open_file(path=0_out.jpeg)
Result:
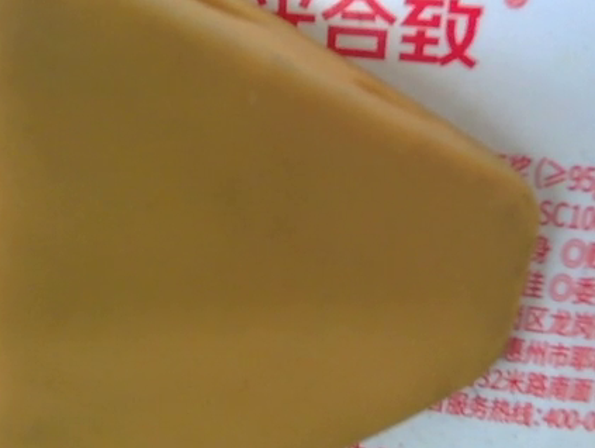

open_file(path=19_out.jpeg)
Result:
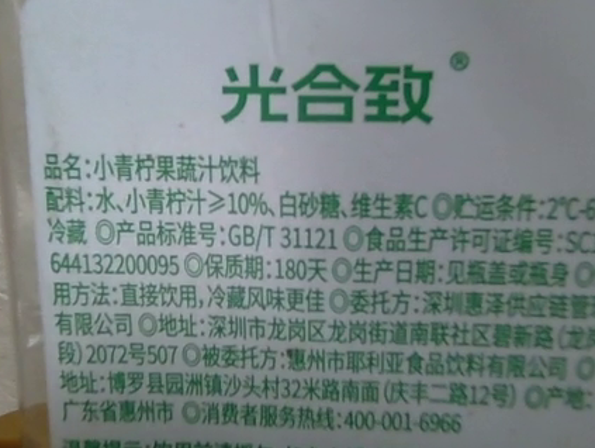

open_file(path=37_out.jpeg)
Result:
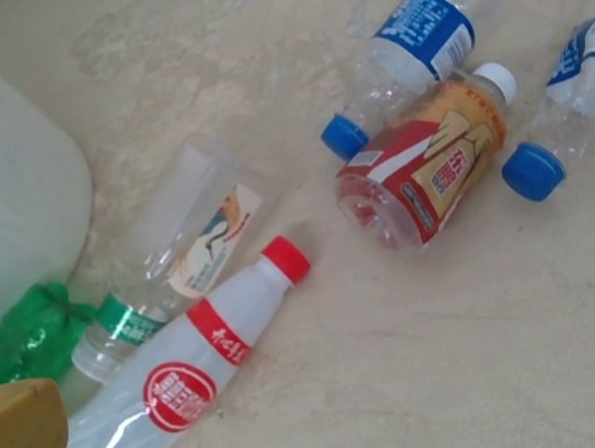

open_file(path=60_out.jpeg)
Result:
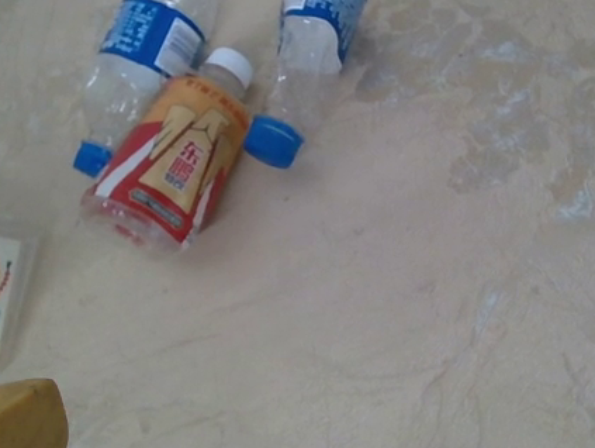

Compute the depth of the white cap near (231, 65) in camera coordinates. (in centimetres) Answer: approx. 34.2 centimeters
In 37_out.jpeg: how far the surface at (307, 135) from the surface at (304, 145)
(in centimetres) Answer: approx. 0.8 centimeters
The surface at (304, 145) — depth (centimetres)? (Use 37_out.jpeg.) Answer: approx. 39.9 centimeters
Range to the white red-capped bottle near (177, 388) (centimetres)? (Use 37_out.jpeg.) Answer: approx. 31.2 centimeters
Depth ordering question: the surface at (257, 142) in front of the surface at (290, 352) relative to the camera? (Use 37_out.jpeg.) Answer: no
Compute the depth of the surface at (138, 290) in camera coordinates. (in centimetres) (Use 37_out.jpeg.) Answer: approx. 34.3 centimeters
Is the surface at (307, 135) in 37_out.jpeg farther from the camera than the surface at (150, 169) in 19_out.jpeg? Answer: yes
